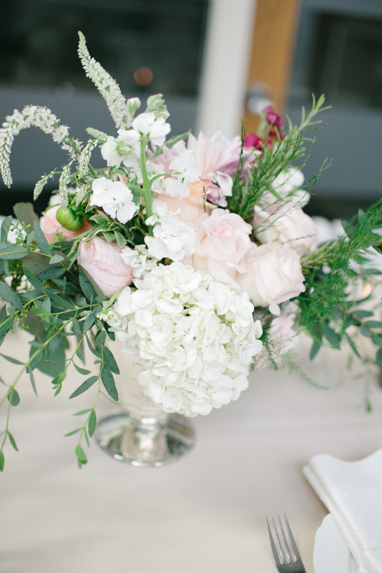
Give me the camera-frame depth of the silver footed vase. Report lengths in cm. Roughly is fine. Its depth is about 66cm.
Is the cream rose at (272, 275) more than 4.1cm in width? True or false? True.
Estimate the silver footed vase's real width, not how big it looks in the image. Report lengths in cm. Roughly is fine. I'd estimate 10cm.
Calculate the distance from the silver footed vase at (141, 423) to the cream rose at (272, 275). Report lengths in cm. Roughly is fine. Approximately 26cm.
